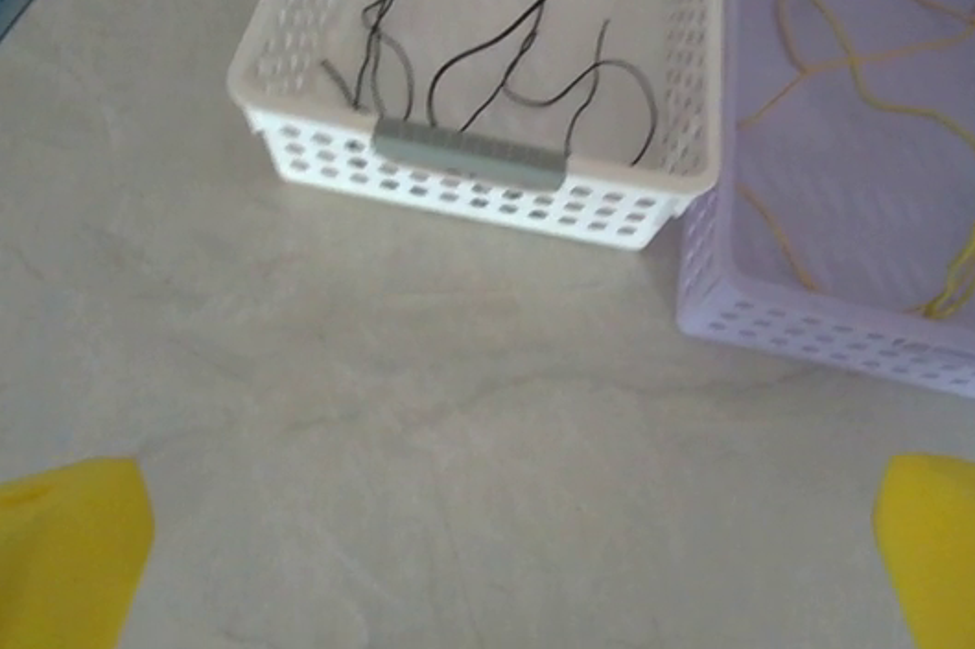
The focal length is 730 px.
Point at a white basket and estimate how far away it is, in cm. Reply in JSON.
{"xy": [480, 174], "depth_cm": 30.2}
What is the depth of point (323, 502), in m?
0.299
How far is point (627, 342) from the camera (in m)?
0.349
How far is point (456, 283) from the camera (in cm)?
35.3
